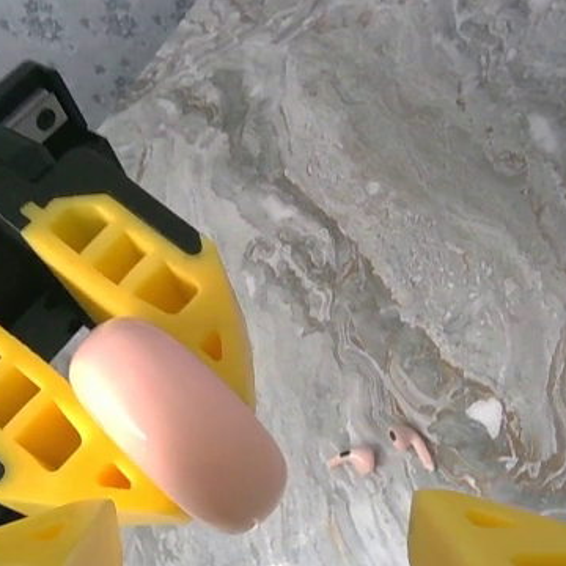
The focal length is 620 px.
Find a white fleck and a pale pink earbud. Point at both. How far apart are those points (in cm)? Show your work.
White fleck: at (543, 132), depth ≈ 38.0 cm
Pale pink earbud: at (406, 439), depth ≈ 34.9 cm
Offset across the image ≈ 20.5 cm
Depth offset = 38.0 - 34.9 = 3.1 cm
Distance = √(offset across the image² + depth offset²) = √(20.5² + 3.1²) = 20.7 cm
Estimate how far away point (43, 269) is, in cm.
16.1
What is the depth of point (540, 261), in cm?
35.2
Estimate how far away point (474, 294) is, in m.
0.368
